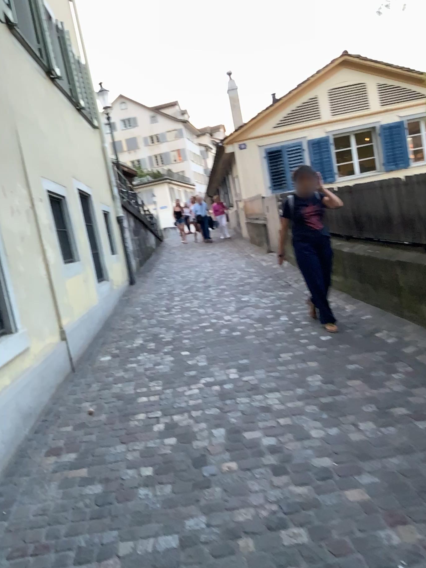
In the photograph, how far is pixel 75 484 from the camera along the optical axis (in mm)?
2617

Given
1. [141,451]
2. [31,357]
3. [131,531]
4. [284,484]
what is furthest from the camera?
[31,357]

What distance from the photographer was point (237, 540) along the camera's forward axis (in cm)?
203

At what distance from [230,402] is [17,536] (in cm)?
157

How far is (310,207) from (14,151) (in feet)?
8.97

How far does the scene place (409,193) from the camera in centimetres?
432

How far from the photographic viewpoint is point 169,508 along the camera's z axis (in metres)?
2.31

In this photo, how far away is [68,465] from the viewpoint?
2.82 meters

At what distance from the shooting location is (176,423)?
3.19m

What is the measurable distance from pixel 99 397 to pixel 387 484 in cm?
227

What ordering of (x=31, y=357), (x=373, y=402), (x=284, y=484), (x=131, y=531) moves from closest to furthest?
(x=131, y=531) → (x=284, y=484) → (x=373, y=402) → (x=31, y=357)

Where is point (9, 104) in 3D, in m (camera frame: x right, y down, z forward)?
(-1.81, -1.61, 4.46)

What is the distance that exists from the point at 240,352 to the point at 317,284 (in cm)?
106

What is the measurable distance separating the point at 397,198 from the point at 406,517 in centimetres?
308

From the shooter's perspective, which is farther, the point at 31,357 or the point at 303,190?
the point at 303,190

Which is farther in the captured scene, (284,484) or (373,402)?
(373,402)

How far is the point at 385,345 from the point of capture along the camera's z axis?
4.09 meters

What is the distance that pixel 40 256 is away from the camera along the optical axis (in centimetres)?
453

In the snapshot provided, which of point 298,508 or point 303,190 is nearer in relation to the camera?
point 298,508

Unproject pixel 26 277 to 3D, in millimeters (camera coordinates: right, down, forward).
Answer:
(-1534, -51, 4111)

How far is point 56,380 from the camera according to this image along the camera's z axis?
13.8ft

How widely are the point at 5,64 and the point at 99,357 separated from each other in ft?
9.24

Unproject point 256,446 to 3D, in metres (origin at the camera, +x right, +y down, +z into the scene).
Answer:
(0.24, 0.89, 2.76)
